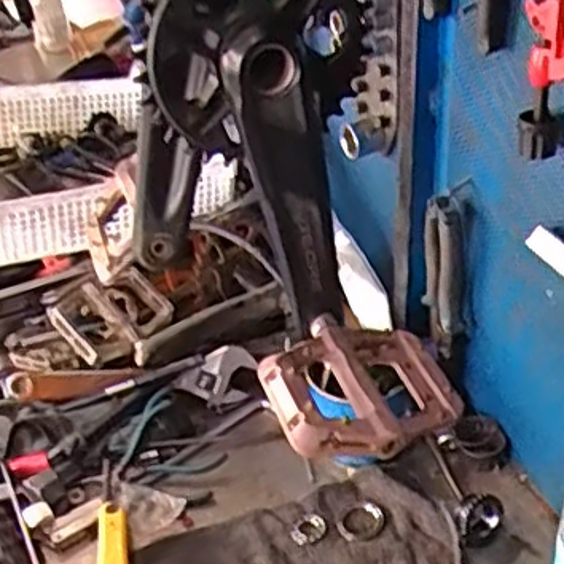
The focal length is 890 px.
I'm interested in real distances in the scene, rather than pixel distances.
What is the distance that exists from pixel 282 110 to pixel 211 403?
0.47 metres

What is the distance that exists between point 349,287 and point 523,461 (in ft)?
0.82

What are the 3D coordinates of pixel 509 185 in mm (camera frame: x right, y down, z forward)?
(178, -75, 697)

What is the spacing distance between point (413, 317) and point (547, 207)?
23.6 cm

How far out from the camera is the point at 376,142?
86.6 centimetres

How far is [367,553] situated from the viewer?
0.74 m

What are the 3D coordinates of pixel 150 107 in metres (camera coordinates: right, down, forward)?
(-0.069, -0.091, 0.489)

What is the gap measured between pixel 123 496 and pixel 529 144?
0.46 metres

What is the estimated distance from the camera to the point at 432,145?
800mm

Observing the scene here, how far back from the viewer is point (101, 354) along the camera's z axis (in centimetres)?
88.3

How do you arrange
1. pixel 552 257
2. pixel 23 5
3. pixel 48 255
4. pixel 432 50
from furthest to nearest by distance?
1. pixel 23 5
2. pixel 48 255
3. pixel 432 50
4. pixel 552 257

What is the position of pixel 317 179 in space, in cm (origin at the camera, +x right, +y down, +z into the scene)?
(2.1, -5.7, 50.8)

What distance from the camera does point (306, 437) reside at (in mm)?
492

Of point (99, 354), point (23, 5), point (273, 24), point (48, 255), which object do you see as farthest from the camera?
point (23, 5)

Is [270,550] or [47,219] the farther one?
[47,219]

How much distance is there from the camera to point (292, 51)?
1.586 feet

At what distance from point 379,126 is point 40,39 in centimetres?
111.3

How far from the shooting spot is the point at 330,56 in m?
0.50

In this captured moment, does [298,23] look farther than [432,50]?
No

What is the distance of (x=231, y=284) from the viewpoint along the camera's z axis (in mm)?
965

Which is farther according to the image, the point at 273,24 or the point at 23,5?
the point at 23,5

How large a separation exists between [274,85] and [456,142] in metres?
0.32

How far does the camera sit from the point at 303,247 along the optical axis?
53.4 centimetres
